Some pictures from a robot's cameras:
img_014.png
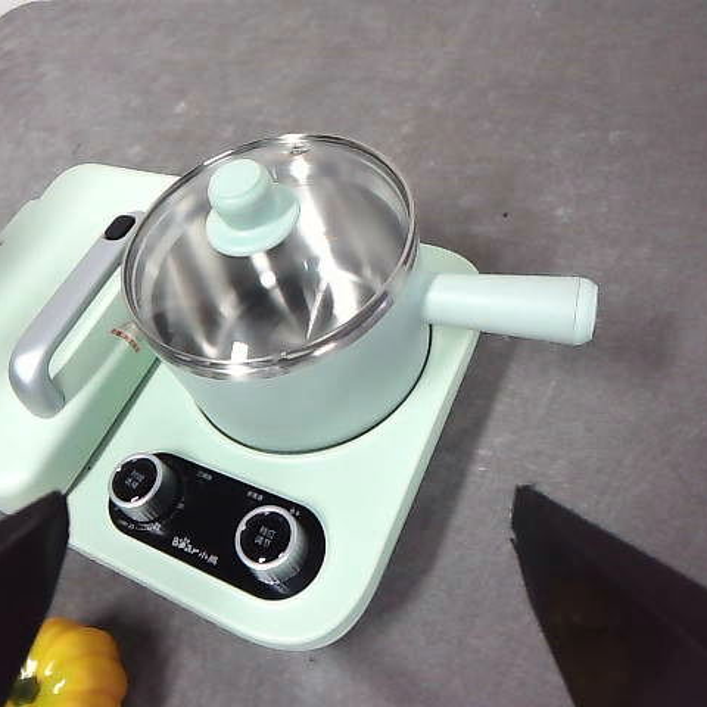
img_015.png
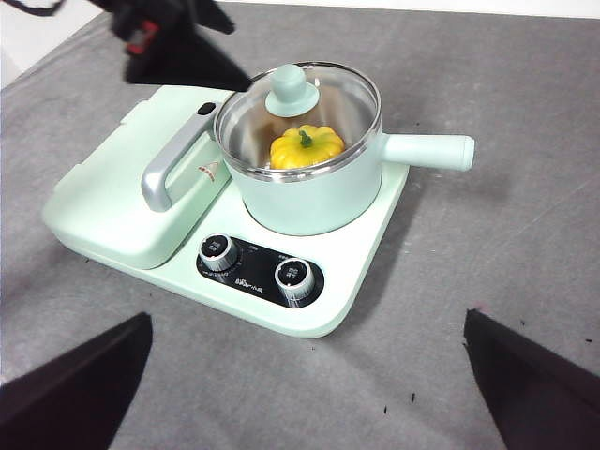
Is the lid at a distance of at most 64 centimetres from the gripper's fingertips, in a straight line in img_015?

Yes

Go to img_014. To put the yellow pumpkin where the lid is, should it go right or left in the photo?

Right

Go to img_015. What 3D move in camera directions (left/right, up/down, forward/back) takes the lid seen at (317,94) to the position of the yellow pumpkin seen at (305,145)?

Left by 1.1 centimetres / down by 3.8 centimetres / forward by 4.3 centimetres

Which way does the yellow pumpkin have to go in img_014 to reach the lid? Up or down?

Up

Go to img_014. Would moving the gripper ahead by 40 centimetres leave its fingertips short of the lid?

No

